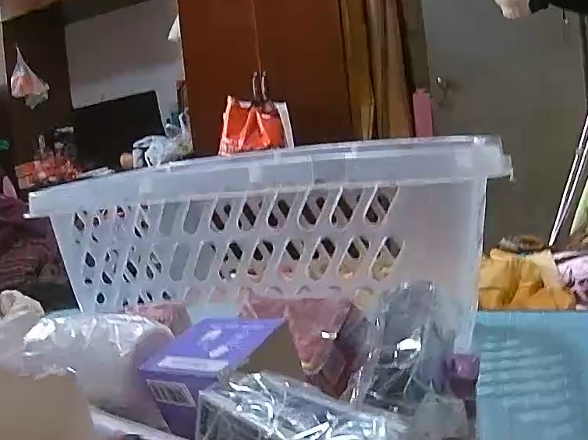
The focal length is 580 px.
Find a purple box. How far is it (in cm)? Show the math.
Pixel: (216, 347)
Edge pixels: (155, 401), (289, 331)
Size in pixels = √((289 − 155)² + (401 − 331)²) = 151 px
Physical size ≈ 5.6 cm
Depth = focal length × physical size ÷ size in pixels = 580 × 5.6 ÷ 151 = 21.5 cm
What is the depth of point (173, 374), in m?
0.200
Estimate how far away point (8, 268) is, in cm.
130.0
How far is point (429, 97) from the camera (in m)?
2.577
